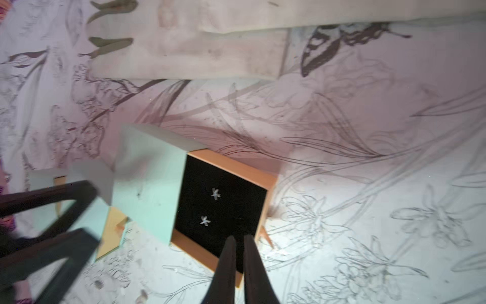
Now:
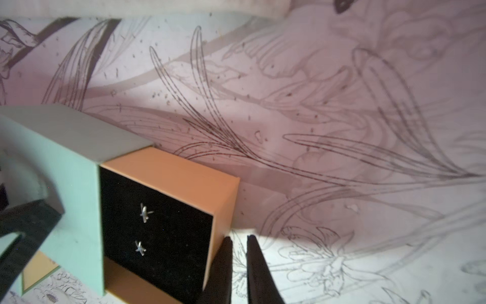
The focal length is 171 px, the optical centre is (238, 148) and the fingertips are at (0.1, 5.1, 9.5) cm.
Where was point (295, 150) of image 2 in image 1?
[287, 147]
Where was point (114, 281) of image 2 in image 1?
[178, 239]
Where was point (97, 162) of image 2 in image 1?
[186, 151]
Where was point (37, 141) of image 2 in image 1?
[149, 139]
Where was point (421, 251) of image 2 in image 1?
[366, 206]
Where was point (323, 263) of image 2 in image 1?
[309, 222]
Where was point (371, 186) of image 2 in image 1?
[331, 166]
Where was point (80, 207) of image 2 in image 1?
[167, 179]
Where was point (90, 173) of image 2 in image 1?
[181, 157]
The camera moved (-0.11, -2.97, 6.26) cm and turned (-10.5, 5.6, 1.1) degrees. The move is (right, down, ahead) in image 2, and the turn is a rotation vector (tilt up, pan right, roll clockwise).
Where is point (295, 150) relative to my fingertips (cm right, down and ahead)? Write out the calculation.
Match in image 1: (287, 147)
Lens distortion: small
Corrected for the turn = (287, 147) rotated by (10.5, -5.6, -1.1) degrees = (270, 115)
Disparity in y = 115 - 150 = -35 px
Pixels from centre = 115 - 148 = -33 px
Depth = (focal length * move down - pixels from centre * move ahead) / disparity = (171 * (-2.97) - (-33) * 6.26) / (-35) = (-507.87 - (-206.58)) / (-35) = -301.29 / (-35) = 8.6 cm
Right of the camera = (x - centre x) * depth / focal length = (295 - 238) * 8.6 / 171 = 2.9 cm
Down from the camera = (y - centre y) * depth / focal length = (150 - 148) * 8.6 / 171 = 0.1 cm
Offset = (right, down, depth) - fingertips = (2.9, 0.1, 8.6) - (0.1, 5.1, 9.5) = (2.8, -5.0, -0.9) cm
Is that point where the fingertips would close? no
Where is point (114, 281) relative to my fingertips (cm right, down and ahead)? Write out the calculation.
Match in image 1: (178, 239)
Lens distortion: small
Corrected for the turn = (178, 239) rotated by (10.5, -5.6, -1.1) degrees = (165, 206)
Disparity in y = 206 - 281 = -75 px
Pixels from centre = 206 - 148 = 58 px
Depth = (focal length * move down - pixels from centre * move ahead) / disparity = (171 * (-2.97) - 58 * 6.26) / (-75) = (-507.87 - 363.08) / (-75) = -870.95 / (-75) = 11.6 cm
Right of the camera ≈ -8.5 cm
Down from the camera ≈ 8.4 cm
Offset = (right, down, depth) - fingertips = (-8.5, 8.4, 11.6) - (0.1, 5.1, 9.5) = (-8.6, 3.3, 2.1) cm
Is that point where the fingertips would close? no
